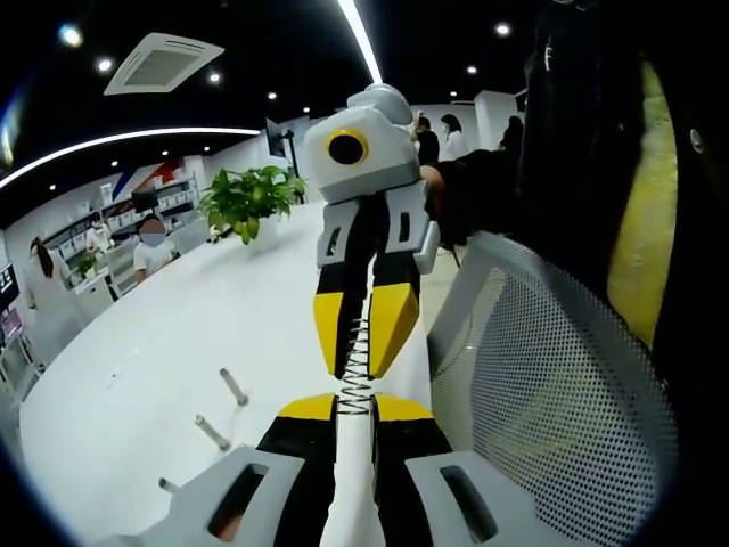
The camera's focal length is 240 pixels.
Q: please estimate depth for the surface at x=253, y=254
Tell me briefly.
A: Around 82.1cm.
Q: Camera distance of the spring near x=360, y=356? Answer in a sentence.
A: The camera is 12.6cm from the spring near x=360, y=356.
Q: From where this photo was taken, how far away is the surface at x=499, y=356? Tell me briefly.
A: 18.9cm or so.
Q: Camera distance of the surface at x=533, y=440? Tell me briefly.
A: About 10.5cm from the camera.
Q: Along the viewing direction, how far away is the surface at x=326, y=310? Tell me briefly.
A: Around 13.7cm.
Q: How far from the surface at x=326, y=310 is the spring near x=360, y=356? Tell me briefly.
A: approx 3.3cm
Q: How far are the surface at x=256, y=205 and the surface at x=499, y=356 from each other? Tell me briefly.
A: 75.8cm
